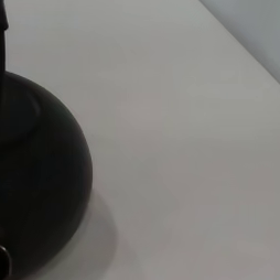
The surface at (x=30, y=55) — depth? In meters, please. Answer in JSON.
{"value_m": 0.539}
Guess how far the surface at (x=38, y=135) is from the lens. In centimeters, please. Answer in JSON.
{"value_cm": 33.4}
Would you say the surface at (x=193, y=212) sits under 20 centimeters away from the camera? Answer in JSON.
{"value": false}
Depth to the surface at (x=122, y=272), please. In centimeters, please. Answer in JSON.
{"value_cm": 38.2}
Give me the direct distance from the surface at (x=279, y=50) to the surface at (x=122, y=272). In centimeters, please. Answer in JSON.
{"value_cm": 27.4}
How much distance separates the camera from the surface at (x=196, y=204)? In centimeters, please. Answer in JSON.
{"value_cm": 43.4}
